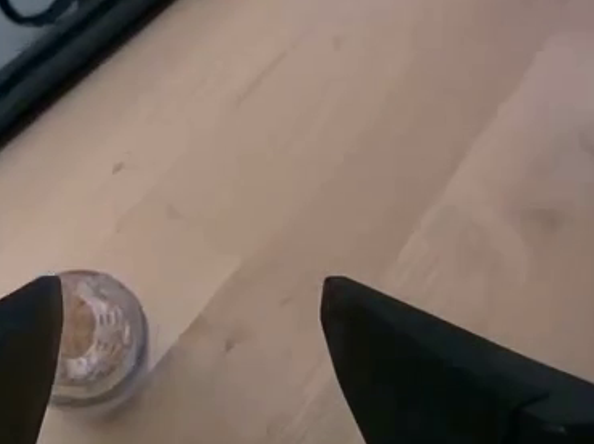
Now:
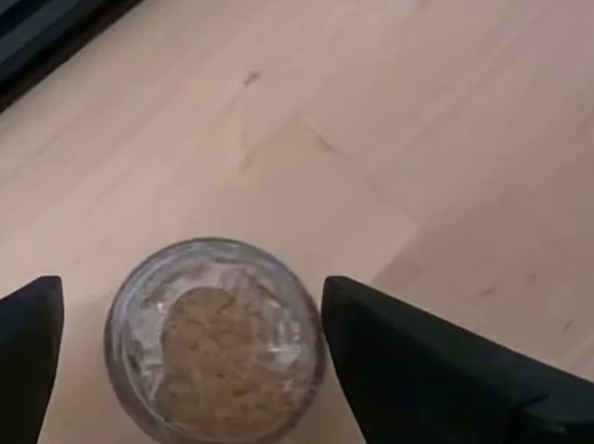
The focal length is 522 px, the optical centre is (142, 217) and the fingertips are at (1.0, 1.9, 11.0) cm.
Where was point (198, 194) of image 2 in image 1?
[84, 252]
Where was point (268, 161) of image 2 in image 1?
[133, 225]
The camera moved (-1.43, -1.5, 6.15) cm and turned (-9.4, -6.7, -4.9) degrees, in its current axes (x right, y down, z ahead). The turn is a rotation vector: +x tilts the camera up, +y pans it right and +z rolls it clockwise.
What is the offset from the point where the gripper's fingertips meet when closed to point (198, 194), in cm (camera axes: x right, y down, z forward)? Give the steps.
Same point in image 1: (84, 252)
Lens distortion: small
Without the rotation = (84, 252) rotated by (9.4, 6.7, 4.9) degrees = (146, 164)
Disparity in x = 146 - 198 = -52 px
Pixels from centre = 146 - 142 = 4 px
Depth = (focal length × move right - pixels from centre × move ahead) / disparity = (522 × (-1.43) - 4 × 6.15) / (-52) = (-746.46 - 24.6) / (-52) = -771.06 / (-52) = 14.8 cm
Right of the camera = (x - centre x) × depth / focal length = (198 - 142) × 14.8 / 522 = 1.6 cm
Down from the camera = (y - centre y) × depth / focal length = (194 - 217) × 14.8 / 522 = -0.7 cm
Offset = (right, down, depth) - fingertips = (1.6, -0.7, 14.8) - (1.0, 1.9, 11.0) = (0.6, -2.6, 3.8) cm
Between the fingers? no
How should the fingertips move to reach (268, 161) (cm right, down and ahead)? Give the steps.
Same point in image 1: (133, 225)
Lens distortion: small
Without the rotation = (133, 225) rotated by (9.4, 6.7, 4.9) degrees = (198, 140)
Disparity in x = 198 - 268 = -70 px
Pixels from centre = 198 - 142 = 56 px
Depth = (focal length × move right - pixels from centre × move ahead) / disparity = (522 × (-1.43) - 56 × 6.15) / (-70) = (-746.46 - 344.4) / (-70) = -1090.86 / (-70) = 15.6 cm
Right of the camera = (x - centre x) × depth / focal length = (268 - 142) × 15.6 / 522 = 3.8 cm
Down from the camera = (y - centre y) × depth / focal length = (161 - 217) × 15.6 / 522 = -1.7 cm
Offset = (right, down, depth) - fingertips = (3.8, -1.7, 15.6) - (1.0, 1.9, 11.0) = (2.8, -3.6, 4.6) cm
Between the fingers? no
